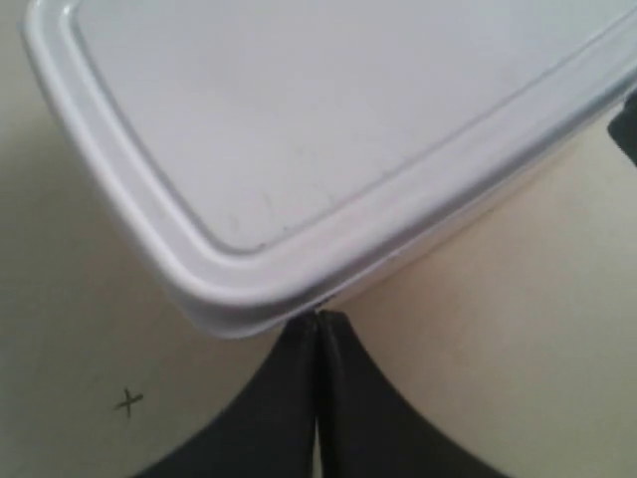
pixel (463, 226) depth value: 181 millimeters.
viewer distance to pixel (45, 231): 186 millimeters.
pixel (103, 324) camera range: 172 millimeters.
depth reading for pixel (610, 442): 153 millimeters.
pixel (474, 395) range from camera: 159 millimeters.
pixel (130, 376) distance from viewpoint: 165 millimeters.
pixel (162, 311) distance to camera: 173 millimeters.
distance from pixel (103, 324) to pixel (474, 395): 127 millimeters.
